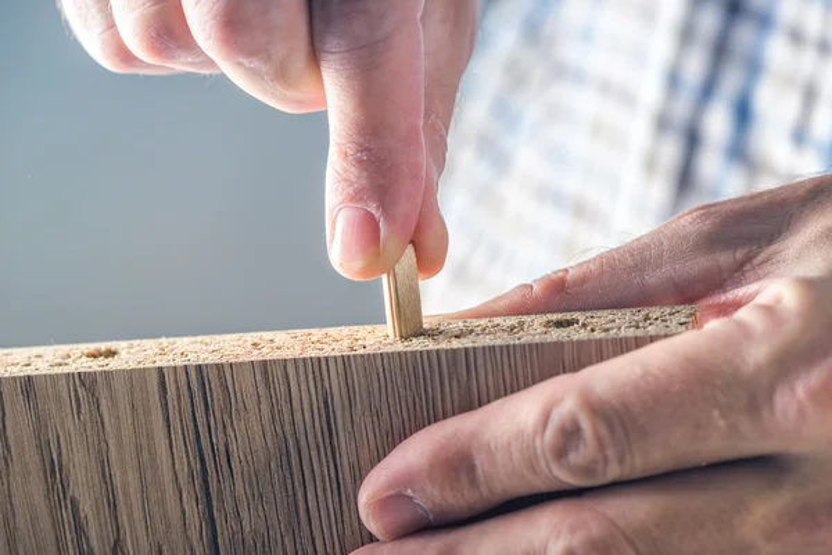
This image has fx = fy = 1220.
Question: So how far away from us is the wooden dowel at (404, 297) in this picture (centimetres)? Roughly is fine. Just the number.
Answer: 26

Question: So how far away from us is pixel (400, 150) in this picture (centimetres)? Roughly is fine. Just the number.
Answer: 27

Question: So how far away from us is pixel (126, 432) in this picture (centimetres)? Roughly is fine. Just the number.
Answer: 25

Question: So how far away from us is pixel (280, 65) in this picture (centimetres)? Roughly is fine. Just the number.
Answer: 27

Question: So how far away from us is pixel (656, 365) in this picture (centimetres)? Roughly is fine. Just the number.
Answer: 22

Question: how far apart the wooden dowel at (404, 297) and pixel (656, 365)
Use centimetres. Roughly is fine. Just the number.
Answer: 6

